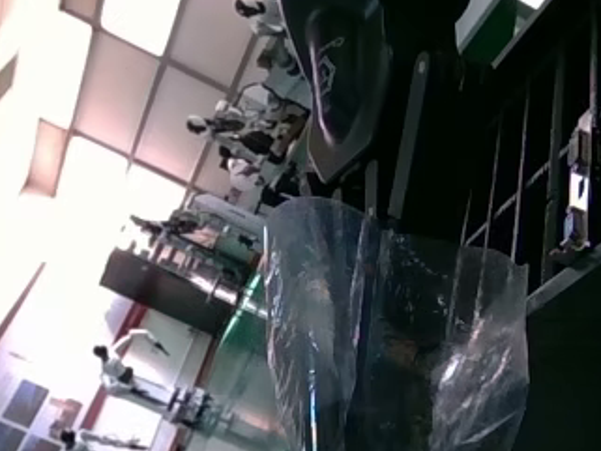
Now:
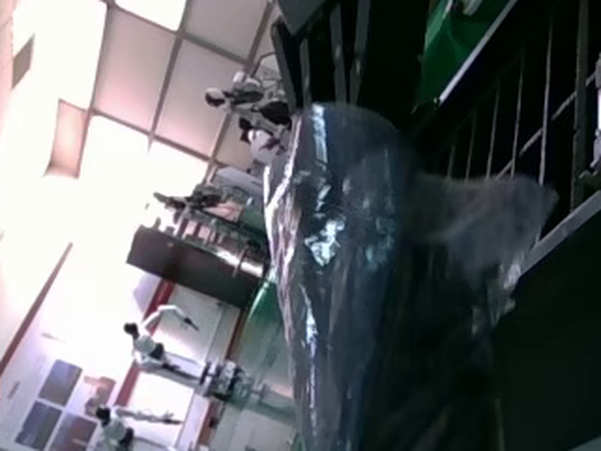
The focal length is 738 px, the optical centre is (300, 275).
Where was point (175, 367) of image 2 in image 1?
[143, 392]
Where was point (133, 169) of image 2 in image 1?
[111, 190]
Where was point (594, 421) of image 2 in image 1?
out of view
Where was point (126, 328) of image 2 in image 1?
[95, 350]
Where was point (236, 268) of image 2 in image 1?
[210, 295]
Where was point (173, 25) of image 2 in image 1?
[158, 50]
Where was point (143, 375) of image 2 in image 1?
[110, 399]
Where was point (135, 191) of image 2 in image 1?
[112, 213]
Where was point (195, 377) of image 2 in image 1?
[164, 402]
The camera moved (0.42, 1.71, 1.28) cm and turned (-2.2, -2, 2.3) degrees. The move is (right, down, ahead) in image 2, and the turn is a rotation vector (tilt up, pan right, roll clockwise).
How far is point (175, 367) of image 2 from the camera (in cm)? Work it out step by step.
Same point in image 1: (143, 392)
Lens distortion: small
Corrected for the turn = (143, 392) rotated by (2.2, 2, -2.3) degrees = (175, 368)
Disparity in y = 368 - 367 = 1 px, too small to triangulate
Depth ≈ 795.6 cm
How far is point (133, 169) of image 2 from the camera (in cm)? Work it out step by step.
Same point in image 1: (111, 190)
Lens distortion: small
Corrected for the turn = (111, 190) rotated by (2.2, 2, -2.3) degrees = (134, 169)
Disparity in x = 134 - 133 = 1 px, too small to triangulate
Depth ≈ 913.8 cm
